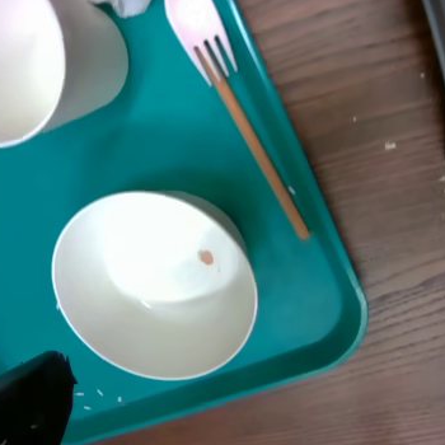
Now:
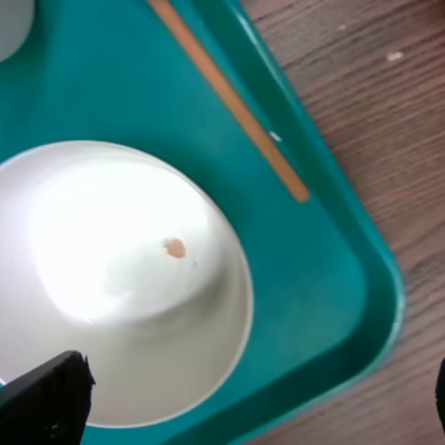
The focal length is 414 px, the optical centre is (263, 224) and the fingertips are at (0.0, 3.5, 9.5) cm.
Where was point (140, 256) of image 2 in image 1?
[181, 259]
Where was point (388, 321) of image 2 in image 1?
[354, 331]
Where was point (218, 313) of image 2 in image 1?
[230, 306]
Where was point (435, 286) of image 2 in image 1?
[394, 313]
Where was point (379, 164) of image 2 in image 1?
[366, 220]
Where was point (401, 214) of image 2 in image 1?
[377, 258]
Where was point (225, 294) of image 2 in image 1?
[237, 294]
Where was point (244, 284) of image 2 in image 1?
[252, 289]
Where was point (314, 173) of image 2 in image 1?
[315, 220]
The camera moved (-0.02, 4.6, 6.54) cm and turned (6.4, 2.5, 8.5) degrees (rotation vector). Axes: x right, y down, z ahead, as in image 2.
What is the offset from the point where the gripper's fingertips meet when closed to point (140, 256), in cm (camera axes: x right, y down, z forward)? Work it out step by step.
Same point in image 1: (181, 259)
Lens distortion: small
Without the rotation = (181, 259) rotated by (-6.4, -2.5, -8.5) degrees = (170, 320)
Disparity in y = 320 - 256 = 64 px
Pixels from centre = 320 - 224 = 96 px
Depth = (focal length · move down - pixels from centre · move ahead) / disparity = (414 · 4.6 - 96 · 6.54) / 64 = (1904.4 - 627.84) / 64 = 1276.56 / 64 = 19.9 cm
Right of the camera = (x - centre x) · depth / focal length = (140 - 263) · 19.9 / 414 = -5.9 cm
Down from the camera = (y - centre y) · depth / focal length = (256 - 224) · 19.9 / 414 = 1.5 cm
From the fingertips = (right, down, depth) - fingertips = (-5.9, 1.5, 19.9) - (0.0, 3.5, 9.5) = (-5.9, -2.0, 10.4) cm
Between the fingers? no
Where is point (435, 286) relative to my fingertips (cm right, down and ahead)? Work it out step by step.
Same point in image 1: (394, 313)
Lens distortion: small
Without the rotation = (394, 313) rotated by (-6.4, -2.5, -8.5) degrees = (393, 341)
Disparity in y = 341 - 286 = 55 px
Pixels from centre = 341 - 224 = 117 px
Depth = (focal length · move down - pixels from centre · move ahead) / disparity = (414 · 4.6 - 117 · 6.54) / 55 = (1904.4 - 765.18) / 55 = 1139.22 / 55 = 20.7 cm
Right of the camera = (x - centre x) · depth / focal length = (435 - 263) · 20.7 / 414 = 8.6 cm
Down from the camera = (y - centre y) · depth / focal length = (286 - 224) · 20.7 / 414 = 3.1 cm
From the fingertips = (right, down, depth) - fingertips = (8.6, 3.1, 20.7) - (0.0, 3.5, 9.5) = (8.6, -0.4, 11.2) cm
Between the fingers? no
